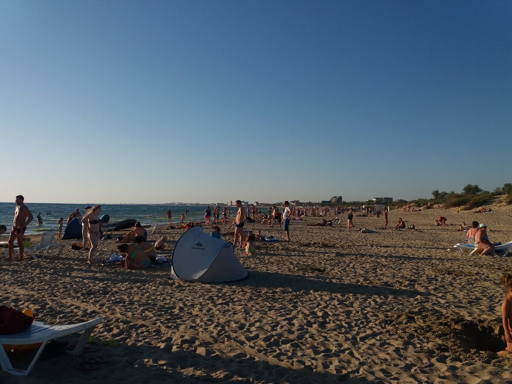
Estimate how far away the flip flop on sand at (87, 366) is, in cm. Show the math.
Edges: (74, 366), (97, 366)
True size ≈ 23.2 cm
Apparent size = 97 - 74 = 23 px
Focal length ≈ 350 px
Distance from the camera = focal length · true size / apparent size = 350 · 23.2 / 23 = 353.0 cm
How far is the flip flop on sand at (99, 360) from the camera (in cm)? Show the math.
Edges: (88, 358), (109, 361)
True size ≈ 21.4 cm
Apparent size = √((109 - 88)² + (361 - 358)²) = 21 px
Distance from the camera = focal length · true size / apparent size = 350 · 21.4 / 21 = 356.7 cm
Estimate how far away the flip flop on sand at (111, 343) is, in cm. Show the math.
Edges: (102, 342), (119, 342)
True size ≈ 20.7 cm
Apparent size = 119 - 102 = 17 px
Distance from the camera = focal length · true size / apparent size = 350 · 20.7 / 17 = 426.2 cm
